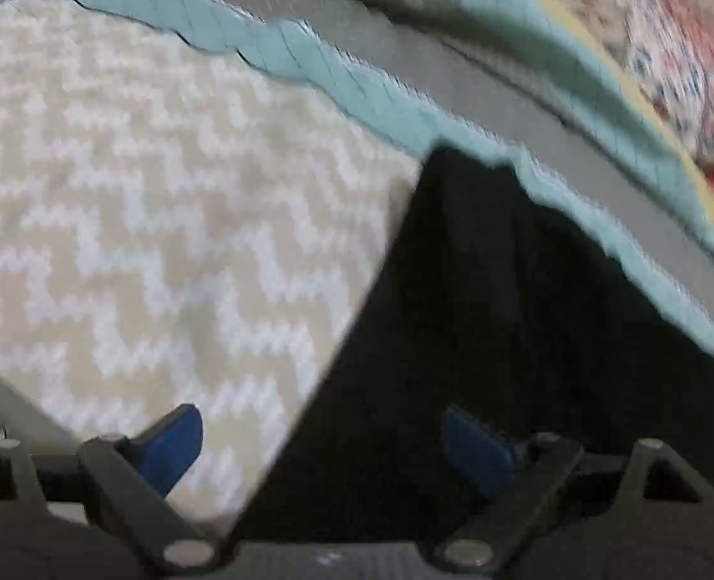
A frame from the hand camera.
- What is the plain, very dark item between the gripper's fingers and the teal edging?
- A piece of black cloth
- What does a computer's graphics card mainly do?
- It produces the images that are shown on the screen.
- Give the 3D distance separating point (138, 294) and the beige zigzag bedspread near (112, 194). Roughly is fine.
- It comes to 58mm.
- i need the depth for the spot near (699, 75)
Roughly is fine.
- That's 405mm.
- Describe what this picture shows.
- A two-fingered gripper with blue pads is held over a beige and white zigzag-patterned fabric with a teal border. A black cloth lies across the fabric on the right. Beyond the border are a grey area and, in the top right corner, a multicoloured patterned fabric with teal and yellow edging.
